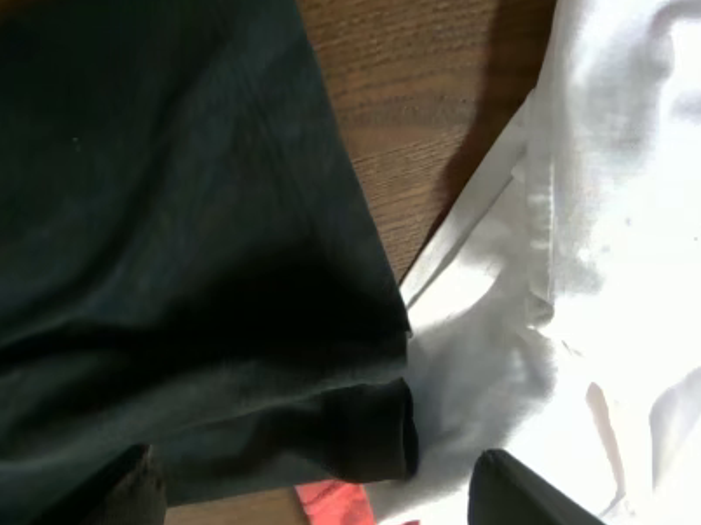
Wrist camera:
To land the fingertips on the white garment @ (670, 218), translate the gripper four inches to the right, zero inches up and four inches forward.
